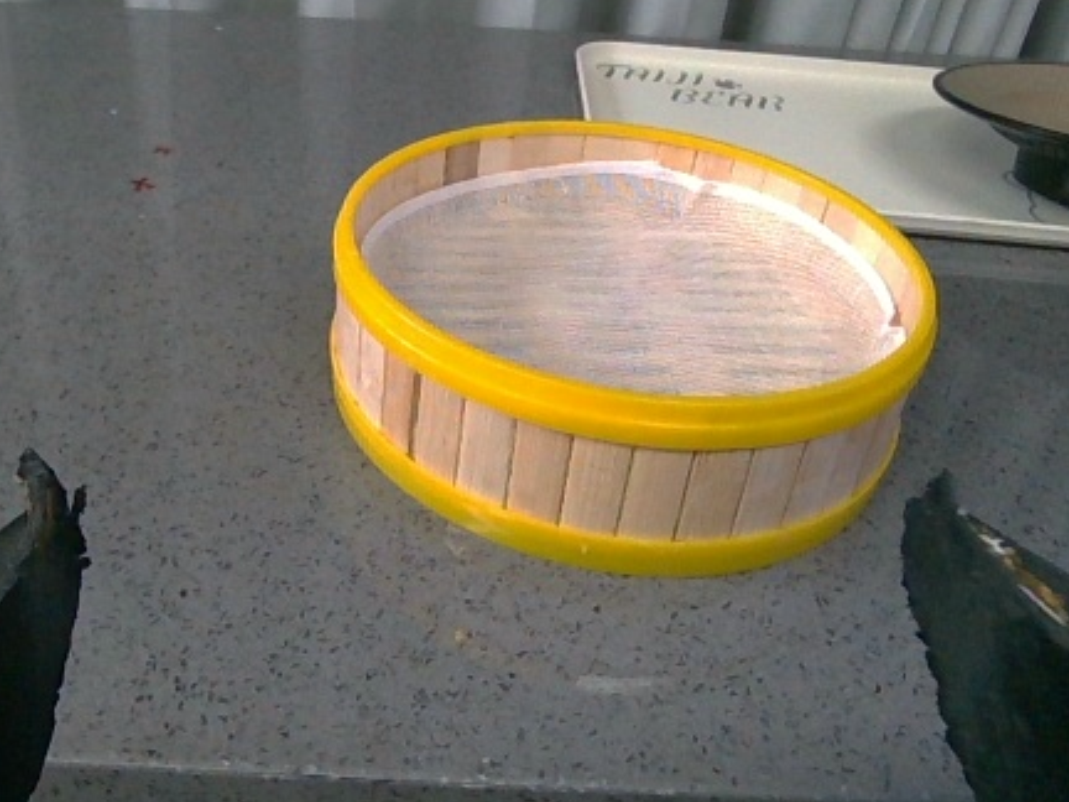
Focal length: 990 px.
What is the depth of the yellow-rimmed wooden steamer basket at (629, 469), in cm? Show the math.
Actual span ≈ 17.9 cm
Opposite edges: (338, 296), (905, 400)
Span in the image = √((905 − 338)² + (400 − 296)²) = 576 px
Distance = focal length × actual span / span in the image = 990 × 17.9 / 576 = 30.8 cm
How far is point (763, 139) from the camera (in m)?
0.639
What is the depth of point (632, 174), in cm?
45.6
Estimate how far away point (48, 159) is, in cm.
55.9
